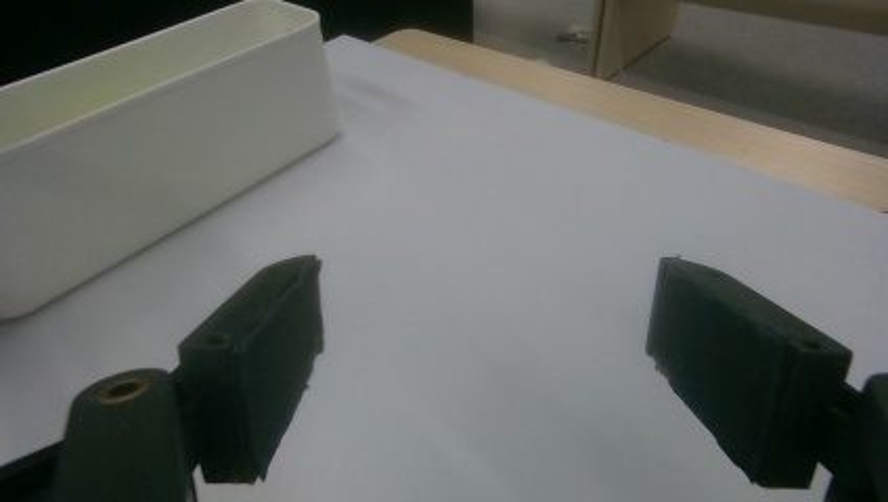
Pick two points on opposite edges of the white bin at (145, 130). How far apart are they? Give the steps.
Real size ≈ 13.4 cm
Edges: (117, 49), (179, 224)
Size in the image = √((179 − 117)² + (224 − 49)²) = 186 px
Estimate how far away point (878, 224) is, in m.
0.266
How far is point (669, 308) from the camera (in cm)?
9.1
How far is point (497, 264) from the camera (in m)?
0.272
